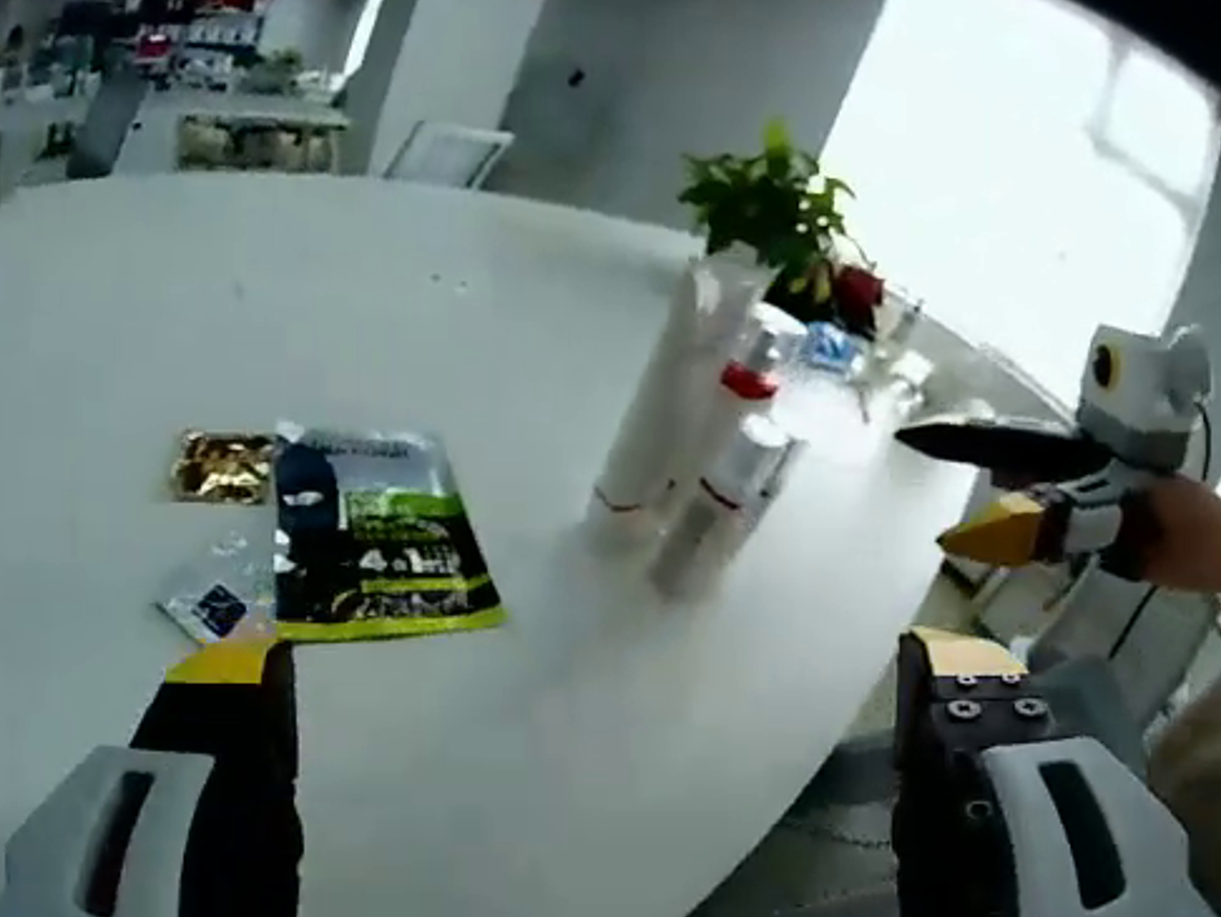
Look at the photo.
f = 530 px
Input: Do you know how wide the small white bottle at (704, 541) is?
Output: 3.5 cm
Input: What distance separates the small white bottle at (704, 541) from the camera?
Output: 28.7 cm
